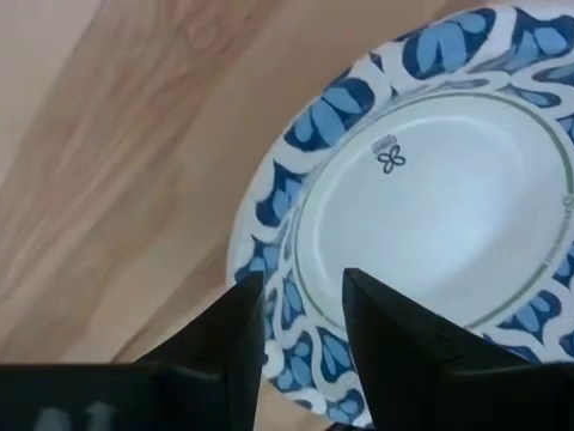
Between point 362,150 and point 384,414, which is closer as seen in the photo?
point 384,414

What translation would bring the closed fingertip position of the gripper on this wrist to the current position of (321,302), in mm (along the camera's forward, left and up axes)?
(71, -11, -20)

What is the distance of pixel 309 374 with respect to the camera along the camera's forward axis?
16.4 centimetres

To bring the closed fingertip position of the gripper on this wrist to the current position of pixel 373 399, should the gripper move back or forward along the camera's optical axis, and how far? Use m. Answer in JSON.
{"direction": "back", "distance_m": 0.026}

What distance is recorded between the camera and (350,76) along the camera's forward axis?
107 millimetres

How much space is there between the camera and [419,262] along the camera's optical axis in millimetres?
185

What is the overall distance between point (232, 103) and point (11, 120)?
0.082 m

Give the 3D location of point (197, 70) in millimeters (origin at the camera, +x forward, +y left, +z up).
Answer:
(141, 33, 53)

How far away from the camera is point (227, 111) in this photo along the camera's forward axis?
150mm

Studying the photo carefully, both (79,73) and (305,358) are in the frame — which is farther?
(305,358)

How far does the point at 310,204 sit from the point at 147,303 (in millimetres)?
93

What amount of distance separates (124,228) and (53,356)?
8.7 cm

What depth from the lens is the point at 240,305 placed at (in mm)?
80

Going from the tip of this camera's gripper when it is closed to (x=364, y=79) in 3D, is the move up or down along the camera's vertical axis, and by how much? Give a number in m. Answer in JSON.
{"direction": "up", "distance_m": 0.057}

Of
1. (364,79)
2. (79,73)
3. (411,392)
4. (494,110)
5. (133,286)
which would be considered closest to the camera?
(411,392)

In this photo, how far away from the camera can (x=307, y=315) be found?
0.174 m

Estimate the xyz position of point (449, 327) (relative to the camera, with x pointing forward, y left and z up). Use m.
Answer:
(0.071, -0.029, -0.020)

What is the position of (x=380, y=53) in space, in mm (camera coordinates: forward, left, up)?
(106, -25, 44)

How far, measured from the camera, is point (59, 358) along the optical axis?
0.630 feet

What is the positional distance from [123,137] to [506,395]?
0.145 m

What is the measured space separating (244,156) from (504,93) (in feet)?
0.334

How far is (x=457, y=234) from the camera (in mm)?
181

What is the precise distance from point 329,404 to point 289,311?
1.68 inches

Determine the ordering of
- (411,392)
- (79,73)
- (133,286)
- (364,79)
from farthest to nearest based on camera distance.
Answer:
(133,286) → (79,73) → (364,79) → (411,392)

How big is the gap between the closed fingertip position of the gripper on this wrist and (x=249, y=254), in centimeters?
2.4

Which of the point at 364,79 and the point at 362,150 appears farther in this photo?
the point at 362,150

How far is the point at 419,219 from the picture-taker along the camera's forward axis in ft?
0.596
